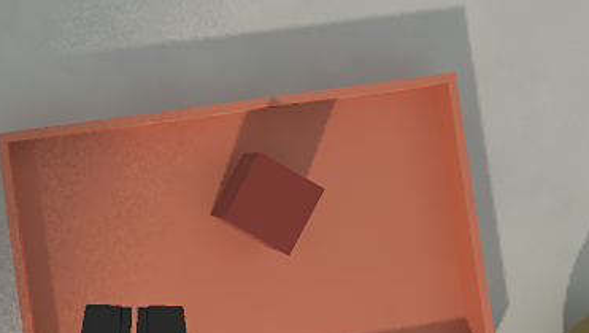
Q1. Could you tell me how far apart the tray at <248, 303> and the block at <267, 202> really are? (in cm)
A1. 4.4 cm

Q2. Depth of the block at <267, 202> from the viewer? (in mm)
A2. 263 mm

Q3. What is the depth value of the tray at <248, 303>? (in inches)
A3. 11.3 in

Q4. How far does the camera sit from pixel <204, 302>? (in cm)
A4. 28.2 cm

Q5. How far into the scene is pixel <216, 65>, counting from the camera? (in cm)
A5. 28.7 cm

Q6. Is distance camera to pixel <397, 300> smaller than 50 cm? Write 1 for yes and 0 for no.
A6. 1

